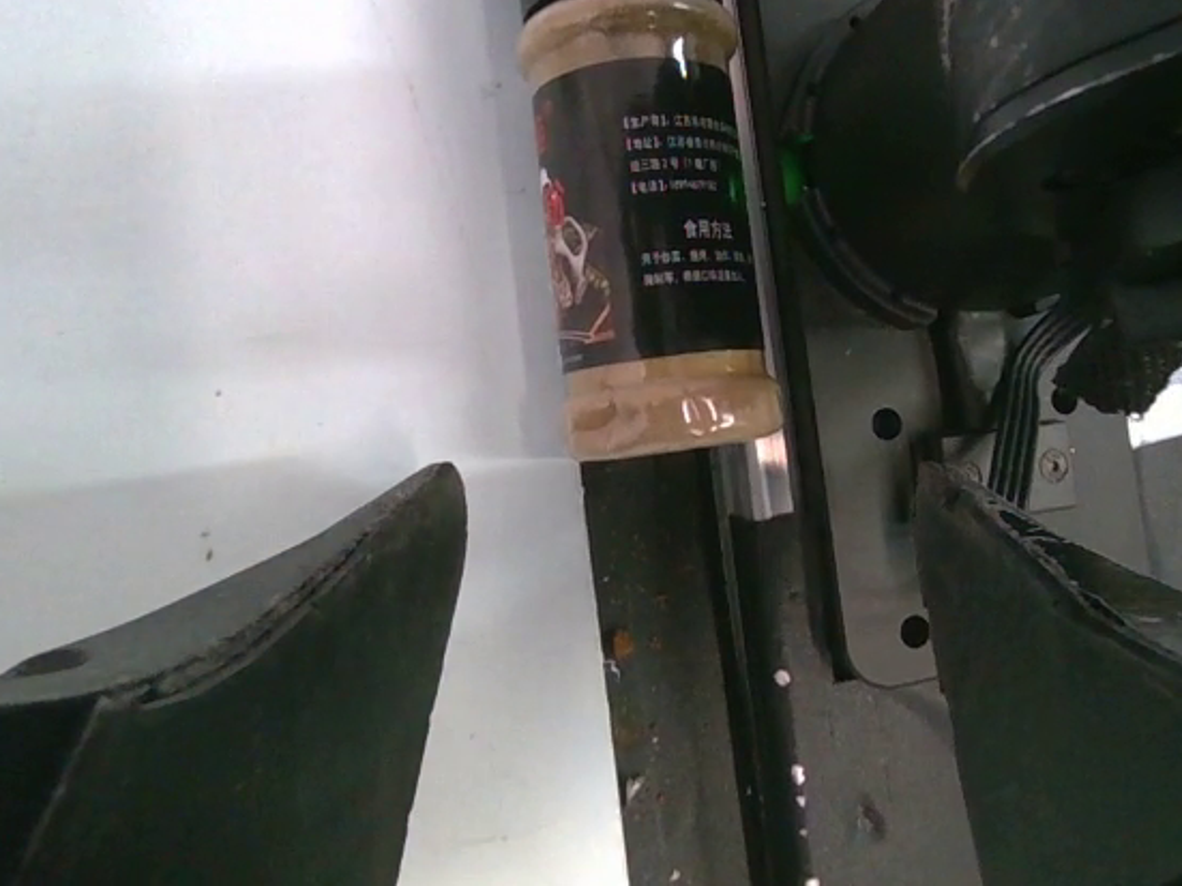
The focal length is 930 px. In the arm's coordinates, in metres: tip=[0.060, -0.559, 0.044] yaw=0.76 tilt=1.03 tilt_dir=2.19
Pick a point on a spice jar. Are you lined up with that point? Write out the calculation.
Spice jar: pixel (627, 48)
Where the gripper would land if it went straight down: (640, 487)
Error right in the image ≈ -0.010 m
Error up in the image ≈ 0.072 m
Image right, in the arm's axes = (cos(yaw), sin(yaw)) = (cos(0.76), sin(0.76)) = (0.725, 0.689)
Image up, in the arm's axes = (-sin(yaw), cos(yaw)) = (-0.689, 0.725)
Move = error right * image right + error up * image up = -0.010 * (0.725, 0.689) + 0.072 * (-0.689, 0.725) = (-0.057, 0.045) m
Target = tip + move = (0.060, -0.559) + (-0.057, 0.045) = (0.003, -0.514) m
Distance to move = sqrt((-0.057)^2 + 0.045^2) = 0.073 m
Lined up (within 0.02 m)? 0.073 >= 0.02, so no
